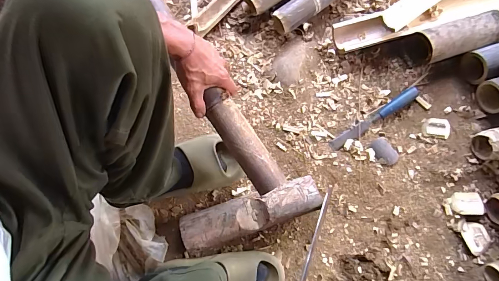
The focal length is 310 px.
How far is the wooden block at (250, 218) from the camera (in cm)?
61.4
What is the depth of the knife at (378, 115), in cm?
68.7
